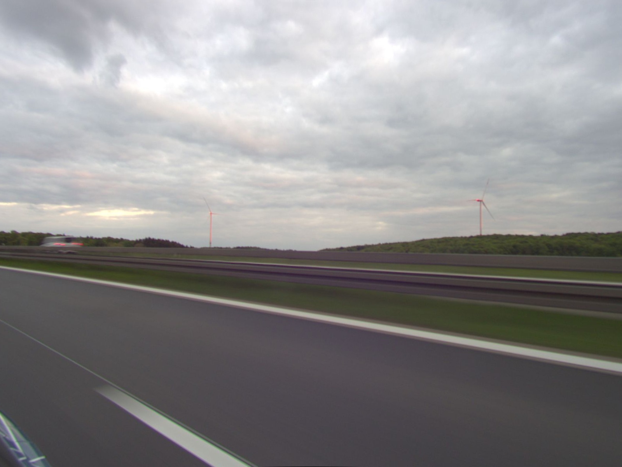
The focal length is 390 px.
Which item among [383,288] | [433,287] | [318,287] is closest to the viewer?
[433,287]

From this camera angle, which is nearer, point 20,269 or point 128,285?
point 128,285

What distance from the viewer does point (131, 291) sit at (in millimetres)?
11216

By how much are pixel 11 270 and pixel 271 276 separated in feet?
60.5

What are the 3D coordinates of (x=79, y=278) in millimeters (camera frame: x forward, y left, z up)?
(15059, 8954, -1695)

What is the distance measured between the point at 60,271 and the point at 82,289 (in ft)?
24.6

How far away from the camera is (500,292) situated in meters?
6.01

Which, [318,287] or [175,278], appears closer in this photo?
[318,287]

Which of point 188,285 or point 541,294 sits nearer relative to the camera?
point 541,294

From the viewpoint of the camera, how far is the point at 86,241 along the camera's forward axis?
37.9 metres

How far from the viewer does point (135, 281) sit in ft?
43.7

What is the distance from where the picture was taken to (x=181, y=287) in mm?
11360

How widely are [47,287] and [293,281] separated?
8886mm

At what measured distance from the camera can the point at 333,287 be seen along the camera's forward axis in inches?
352

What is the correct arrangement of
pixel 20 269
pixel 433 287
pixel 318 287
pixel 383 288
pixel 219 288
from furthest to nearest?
pixel 20 269
pixel 219 288
pixel 318 287
pixel 383 288
pixel 433 287

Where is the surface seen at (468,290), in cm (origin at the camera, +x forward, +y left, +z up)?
(624, -254, -89)

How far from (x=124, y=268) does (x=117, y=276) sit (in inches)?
14.6

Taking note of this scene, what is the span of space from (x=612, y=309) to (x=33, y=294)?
43.3 ft

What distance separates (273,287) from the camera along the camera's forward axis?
10.1 metres

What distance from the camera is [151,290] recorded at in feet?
36.5

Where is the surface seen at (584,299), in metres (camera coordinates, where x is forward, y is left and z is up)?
(5.28, -3.74, -0.87)

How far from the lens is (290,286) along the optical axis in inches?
396

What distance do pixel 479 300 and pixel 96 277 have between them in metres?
13.9
